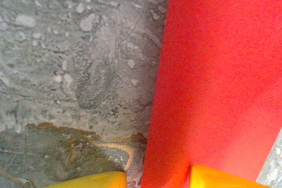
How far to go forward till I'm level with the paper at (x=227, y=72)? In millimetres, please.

about 9 millimetres

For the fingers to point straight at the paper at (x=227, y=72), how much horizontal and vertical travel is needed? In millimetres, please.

right by 31 millimetres / up by 48 millimetres

